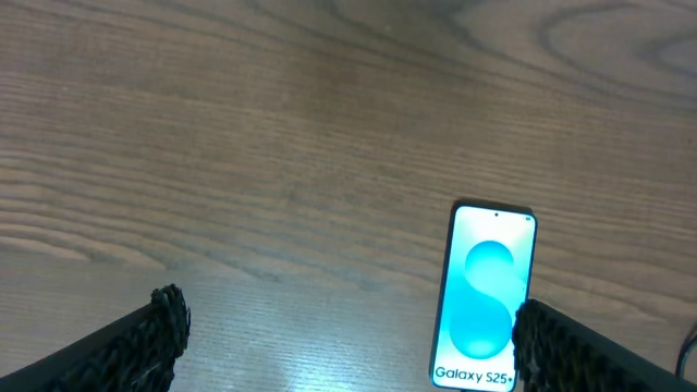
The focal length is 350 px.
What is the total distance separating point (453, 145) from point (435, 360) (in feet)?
0.612

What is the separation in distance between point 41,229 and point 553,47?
464mm

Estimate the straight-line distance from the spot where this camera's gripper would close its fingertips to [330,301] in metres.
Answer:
0.213

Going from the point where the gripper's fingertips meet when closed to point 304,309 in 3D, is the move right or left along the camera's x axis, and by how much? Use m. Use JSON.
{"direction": "left", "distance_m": 0.038}

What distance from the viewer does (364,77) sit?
304 millimetres

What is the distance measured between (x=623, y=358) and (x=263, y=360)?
11.16 inches

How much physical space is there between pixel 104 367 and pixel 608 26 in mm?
428

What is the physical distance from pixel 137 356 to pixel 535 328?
0.316ft

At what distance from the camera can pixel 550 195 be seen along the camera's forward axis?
0.317 metres

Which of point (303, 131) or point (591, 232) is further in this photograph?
point (591, 232)

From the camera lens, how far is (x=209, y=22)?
29.4 cm

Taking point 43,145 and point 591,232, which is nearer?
point 43,145

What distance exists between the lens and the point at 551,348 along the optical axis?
3.24 inches

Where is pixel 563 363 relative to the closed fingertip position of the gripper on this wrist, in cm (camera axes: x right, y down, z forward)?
(4.9, 0.4, -1.7)

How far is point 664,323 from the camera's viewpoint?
1.065 ft

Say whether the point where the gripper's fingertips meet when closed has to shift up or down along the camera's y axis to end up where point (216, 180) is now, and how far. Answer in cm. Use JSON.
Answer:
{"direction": "up", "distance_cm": 4.7}

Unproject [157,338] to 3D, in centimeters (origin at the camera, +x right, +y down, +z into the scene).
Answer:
(-4.8, 3.5, 8.7)

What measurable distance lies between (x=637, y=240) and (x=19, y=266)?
1.747 feet

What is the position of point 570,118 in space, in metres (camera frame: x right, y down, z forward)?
(0.199, -0.071, 0.319)

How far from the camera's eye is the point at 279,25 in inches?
11.76

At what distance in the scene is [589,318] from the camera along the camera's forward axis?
0.319 metres

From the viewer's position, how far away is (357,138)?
0.303 m

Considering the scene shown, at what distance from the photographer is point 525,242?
12.01 inches

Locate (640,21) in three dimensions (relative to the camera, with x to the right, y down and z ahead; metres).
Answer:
(0.270, -0.163, 0.326)
